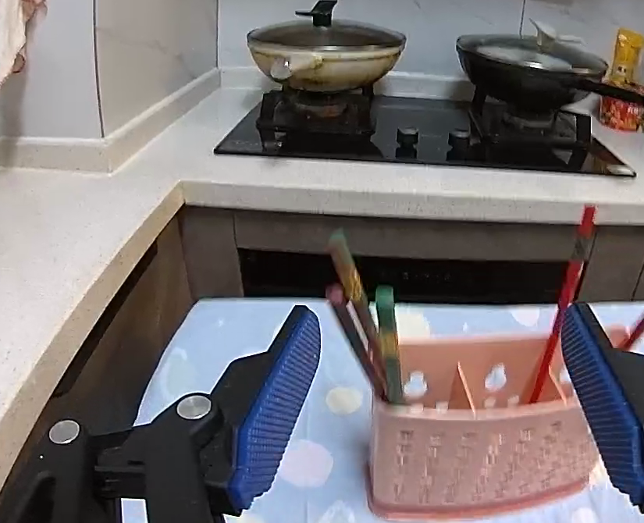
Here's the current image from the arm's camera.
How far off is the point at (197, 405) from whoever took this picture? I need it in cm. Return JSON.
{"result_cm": 8.9}
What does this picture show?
A gripper with blue-padded jaws reaches toward a pink holder with colorful sticks in it, in a kitchen with two covered pans on a stove.
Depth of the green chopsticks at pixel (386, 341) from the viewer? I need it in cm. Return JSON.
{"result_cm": 20.9}
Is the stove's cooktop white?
No, the cooktop is black.
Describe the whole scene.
A pink plastic holder with red and green sticks stands on a light blue spotted surface, with the gripper's black and blue jaws in front. Behind it, a pale counter holds a black gas stove with two lidded pans. Some colorful packaging sits at the right, and part of a cloth shows at the upper left.
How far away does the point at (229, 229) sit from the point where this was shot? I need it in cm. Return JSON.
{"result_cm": 77.2}
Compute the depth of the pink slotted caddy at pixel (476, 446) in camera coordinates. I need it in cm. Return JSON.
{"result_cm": 27.6}
